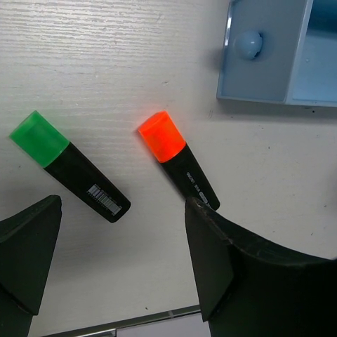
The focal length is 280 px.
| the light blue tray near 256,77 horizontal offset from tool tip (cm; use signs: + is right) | 9.0 |
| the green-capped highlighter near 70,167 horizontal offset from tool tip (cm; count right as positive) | -3.9 |
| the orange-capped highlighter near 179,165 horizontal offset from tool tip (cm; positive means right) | 4.3 |
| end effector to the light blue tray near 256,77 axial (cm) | 8.6 |
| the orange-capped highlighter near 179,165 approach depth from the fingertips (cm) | 6.2 |
